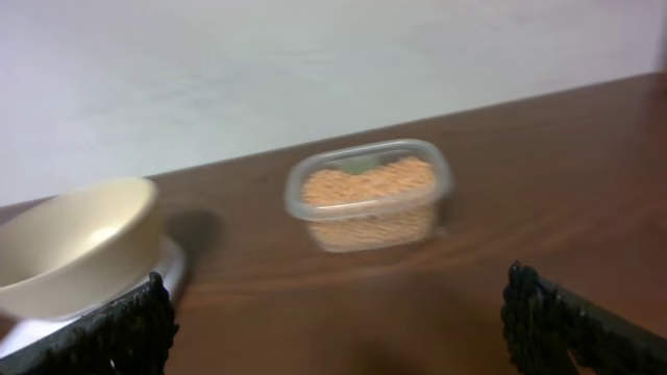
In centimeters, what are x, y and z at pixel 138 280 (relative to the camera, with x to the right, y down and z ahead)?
(-18.3, 9.0, 31.8)

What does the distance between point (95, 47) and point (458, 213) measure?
1.939ft

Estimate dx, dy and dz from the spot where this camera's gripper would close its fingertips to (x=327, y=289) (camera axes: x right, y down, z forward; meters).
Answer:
(-0.002, 0.063, 0.227)

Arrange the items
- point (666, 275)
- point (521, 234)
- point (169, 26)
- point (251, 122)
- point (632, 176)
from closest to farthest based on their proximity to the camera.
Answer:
point (666, 275)
point (521, 234)
point (632, 176)
point (169, 26)
point (251, 122)

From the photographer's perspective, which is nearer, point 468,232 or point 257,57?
point 468,232

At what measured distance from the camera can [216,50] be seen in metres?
0.54

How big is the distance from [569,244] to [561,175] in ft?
0.40

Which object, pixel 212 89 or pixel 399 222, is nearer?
pixel 399 222

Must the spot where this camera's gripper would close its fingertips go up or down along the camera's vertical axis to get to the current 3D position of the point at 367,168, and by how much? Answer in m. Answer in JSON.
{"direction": "up", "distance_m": 0.055}

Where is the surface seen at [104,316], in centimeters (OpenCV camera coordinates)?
(-5.1, 2.9, 7.5)

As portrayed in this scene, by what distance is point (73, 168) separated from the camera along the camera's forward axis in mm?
631

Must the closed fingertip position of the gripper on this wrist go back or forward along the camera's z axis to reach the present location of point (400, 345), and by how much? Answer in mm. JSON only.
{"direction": "forward", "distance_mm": 164}

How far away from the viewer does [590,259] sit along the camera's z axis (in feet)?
0.94

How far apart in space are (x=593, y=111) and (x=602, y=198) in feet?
0.76

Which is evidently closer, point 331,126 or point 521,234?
point 521,234

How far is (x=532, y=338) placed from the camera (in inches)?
2.97

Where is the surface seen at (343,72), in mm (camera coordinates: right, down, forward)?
(22, -190, 565)

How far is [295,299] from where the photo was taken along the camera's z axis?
319 mm

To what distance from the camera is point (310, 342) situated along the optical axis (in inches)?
10.93

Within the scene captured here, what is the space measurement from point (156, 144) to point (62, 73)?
0.18 meters

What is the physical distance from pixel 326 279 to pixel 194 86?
413mm

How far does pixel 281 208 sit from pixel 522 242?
284 millimetres

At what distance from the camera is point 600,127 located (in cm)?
46.4

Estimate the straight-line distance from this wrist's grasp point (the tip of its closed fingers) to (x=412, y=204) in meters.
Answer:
0.22

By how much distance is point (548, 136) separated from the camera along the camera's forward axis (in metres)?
0.47

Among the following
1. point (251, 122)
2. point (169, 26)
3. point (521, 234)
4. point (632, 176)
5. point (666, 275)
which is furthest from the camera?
point (251, 122)

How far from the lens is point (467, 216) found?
14.42 inches
